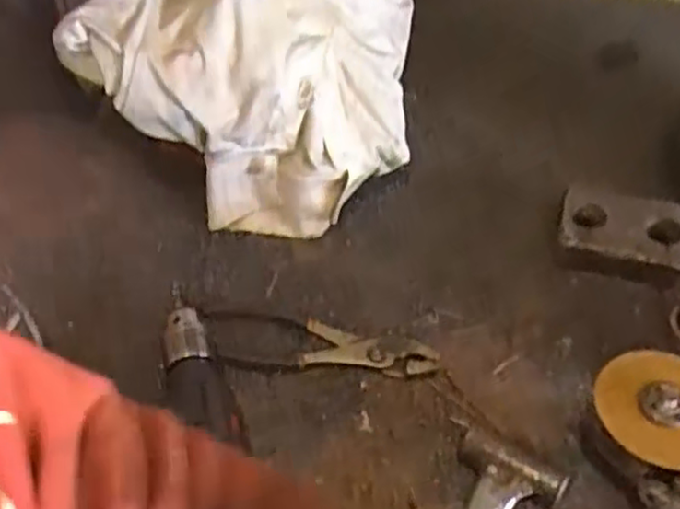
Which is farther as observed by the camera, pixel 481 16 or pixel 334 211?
pixel 481 16

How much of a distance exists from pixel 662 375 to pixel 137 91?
40.4cm

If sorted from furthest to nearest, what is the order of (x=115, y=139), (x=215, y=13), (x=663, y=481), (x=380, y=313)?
(x=115, y=139) > (x=380, y=313) > (x=215, y=13) > (x=663, y=481)

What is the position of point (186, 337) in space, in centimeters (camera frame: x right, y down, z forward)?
(-11.3, 6.1, 51.3)

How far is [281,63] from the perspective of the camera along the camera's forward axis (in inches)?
20.98

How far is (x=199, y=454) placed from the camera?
0.266 meters

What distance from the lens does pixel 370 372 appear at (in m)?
0.551

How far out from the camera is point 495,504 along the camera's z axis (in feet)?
1.571

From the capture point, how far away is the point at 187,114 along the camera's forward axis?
1.814 ft

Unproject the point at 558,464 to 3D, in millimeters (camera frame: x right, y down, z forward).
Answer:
(148, 143, 497)

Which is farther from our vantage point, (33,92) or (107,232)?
(33,92)

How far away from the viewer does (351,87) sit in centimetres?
59.7

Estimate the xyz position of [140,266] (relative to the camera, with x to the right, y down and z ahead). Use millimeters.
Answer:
(-179, 11, 624)

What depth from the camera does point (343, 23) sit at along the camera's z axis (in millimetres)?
559

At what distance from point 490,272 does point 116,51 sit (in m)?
0.351

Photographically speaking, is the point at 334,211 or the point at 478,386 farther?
the point at 334,211

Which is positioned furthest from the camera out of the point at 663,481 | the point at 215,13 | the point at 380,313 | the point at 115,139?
the point at 115,139

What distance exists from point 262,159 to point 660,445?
1.170 feet

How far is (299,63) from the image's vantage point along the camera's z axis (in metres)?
0.542

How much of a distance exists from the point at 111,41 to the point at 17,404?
14.60 inches

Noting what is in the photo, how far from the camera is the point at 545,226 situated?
2.009 feet

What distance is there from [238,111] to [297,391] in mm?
224

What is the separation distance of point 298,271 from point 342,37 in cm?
19.2
